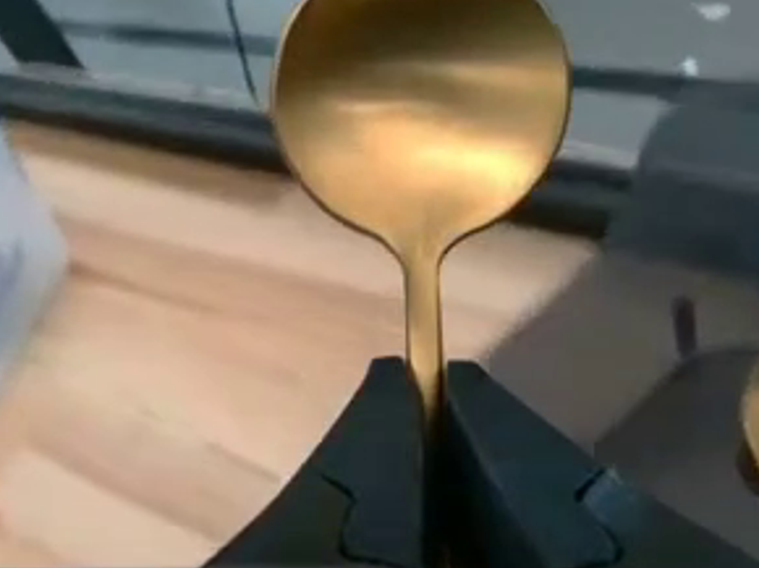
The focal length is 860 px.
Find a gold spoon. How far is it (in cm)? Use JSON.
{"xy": [420, 90], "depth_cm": 11.7}
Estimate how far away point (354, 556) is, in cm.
6.1
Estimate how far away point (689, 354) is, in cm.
23.5
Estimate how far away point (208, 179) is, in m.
0.36
